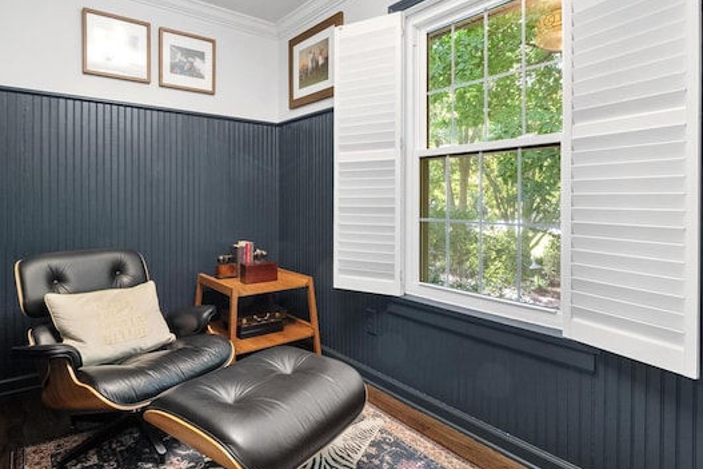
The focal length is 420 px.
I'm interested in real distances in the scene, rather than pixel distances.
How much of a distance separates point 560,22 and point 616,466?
1785 millimetres

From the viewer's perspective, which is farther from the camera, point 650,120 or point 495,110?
point 495,110

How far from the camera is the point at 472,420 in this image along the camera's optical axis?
2127 mm

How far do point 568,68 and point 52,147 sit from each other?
9.25 feet

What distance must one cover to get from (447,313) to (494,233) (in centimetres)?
47

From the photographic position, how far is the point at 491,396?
2053mm

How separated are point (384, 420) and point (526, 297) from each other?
0.99 meters

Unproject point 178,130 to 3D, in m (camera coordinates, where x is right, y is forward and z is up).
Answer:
(-1.26, 2.94, 0.76)

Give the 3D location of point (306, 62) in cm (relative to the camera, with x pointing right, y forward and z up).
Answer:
(-35, 309, 130)

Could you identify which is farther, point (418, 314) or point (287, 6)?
point (287, 6)

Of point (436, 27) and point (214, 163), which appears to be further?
point (214, 163)

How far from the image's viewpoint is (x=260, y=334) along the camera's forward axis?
2.81 m

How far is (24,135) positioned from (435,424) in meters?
2.87

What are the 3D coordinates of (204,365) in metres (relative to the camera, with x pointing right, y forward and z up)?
(-0.70, 1.97, -0.62)

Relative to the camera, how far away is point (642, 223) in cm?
145

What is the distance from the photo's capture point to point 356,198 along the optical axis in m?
2.53

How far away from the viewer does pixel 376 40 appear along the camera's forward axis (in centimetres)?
236

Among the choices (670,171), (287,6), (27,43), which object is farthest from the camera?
(287,6)

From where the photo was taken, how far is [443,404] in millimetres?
2277

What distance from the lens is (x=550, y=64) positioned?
184 cm

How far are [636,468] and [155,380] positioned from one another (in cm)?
189

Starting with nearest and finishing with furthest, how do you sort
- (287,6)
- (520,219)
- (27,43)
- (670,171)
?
(670,171), (520,219), (27,43), (287,6)

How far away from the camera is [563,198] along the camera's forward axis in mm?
1679
